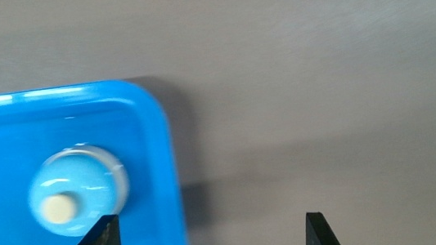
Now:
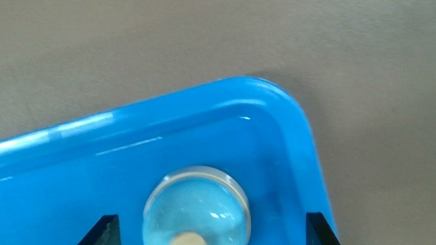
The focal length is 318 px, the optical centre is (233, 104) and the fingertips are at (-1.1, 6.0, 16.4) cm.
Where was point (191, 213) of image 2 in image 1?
[70, 181]
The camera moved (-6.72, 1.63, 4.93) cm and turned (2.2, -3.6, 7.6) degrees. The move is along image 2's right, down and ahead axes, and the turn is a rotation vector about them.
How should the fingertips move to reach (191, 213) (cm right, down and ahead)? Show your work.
Same point in image 1: (70, 181)
Lens distortion: small
With the camera's turn undone = (70, 181) rotated by (-2.2, 3.6, -7.6) degrees = (105, 211)
Disparity in x = 105 - 191 = -86 px
Pixels from centre = 105 - 233 = -128 px
Depth = (focal length * move right - pixels from centre * move ahead) / disparity = (318 * (-6.72) - (-128) * 4.93) / (-86) = (-2136.96 - (-631.04)) / (-86) = -1505.92 / (-86) = 17.5 cm
Right of the camera = (x - centre x) * depth / focal length = (191 - 233) * 17.5 / 318 = -2.3 cm
Down from the camera = (y - centre y) * depth / focal length = (213 - 104) * 17.5 / 318 = 6.0 cm
From the fingertips = (right, down, depth) - fingertips = (-2.3, 6.0, 17.5) - (-1.1, 6.0, 16.4) = (-1.2, 0.0, 1.1) cm
Between the fingers? maybe
